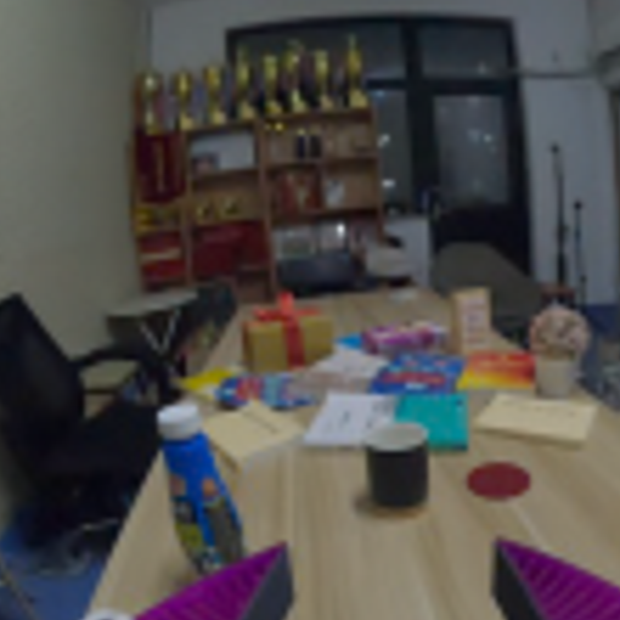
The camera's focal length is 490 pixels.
- Quick one: depth of the dark cup at pixel (x=397, y=470), in inches? A rough figure will do. Digits only.
= 22
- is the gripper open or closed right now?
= Open
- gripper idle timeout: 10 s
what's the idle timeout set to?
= 10 s
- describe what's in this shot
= A gripper's purple jaws reach over a wooden table holding a bottle, a dark cup, papers and a gift box, with a shelf topped by gold trophies behind.
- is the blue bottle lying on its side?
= No, it's upright
- Is the blue bottle at pixel (x=200, y=487) nearer the camera than pixel (x=391, y=481), or is it the reverse?
= blue bottle at pixel (x=200, y=487)
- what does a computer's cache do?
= It keeps frequently used data somewhere fast so it can be accessed more quickly.
